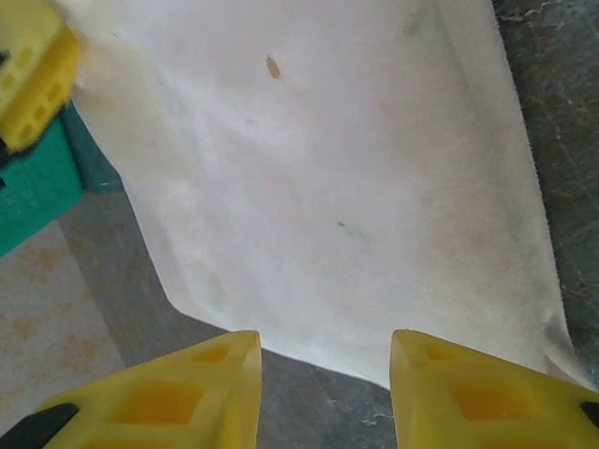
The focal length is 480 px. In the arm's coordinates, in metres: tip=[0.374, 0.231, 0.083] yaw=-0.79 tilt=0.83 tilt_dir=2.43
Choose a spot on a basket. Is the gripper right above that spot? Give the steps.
Basket: at (14, 189)
Where the gripper would land: (481, 235)
Gap right in the picture ≈ -0.355 m
Gap up in the picture ≈ -0.117 m (as if seen from straight overhead; perspective puts the point's pixel above the landing spot)
Picture right, in the arm's axes = (cos(yaw), sin(yaw)) = (cos(-0.79), sin(-0.79)) = (0.704, -0.710)
Picture up, in the arm's axes = (-sin(yaw), cos(yaw)) = (0.710, 0.704)
Move = gap right * picture right + gap up * picture up = -0.355 * (0.704, -0.710) + (-0.117) * (0.710, 0.704) = (-0.333, 0.170) m
New position = tip + move = (0.374, 0.231) + (-0.333, 0.170) = (0.041, 0.401) m
Distance to move = sqrt((-0.333)^2 + 0.170^2) = 0.374 m
Lined up (within 0.02 m)? 0.374 >= 0.02, so no
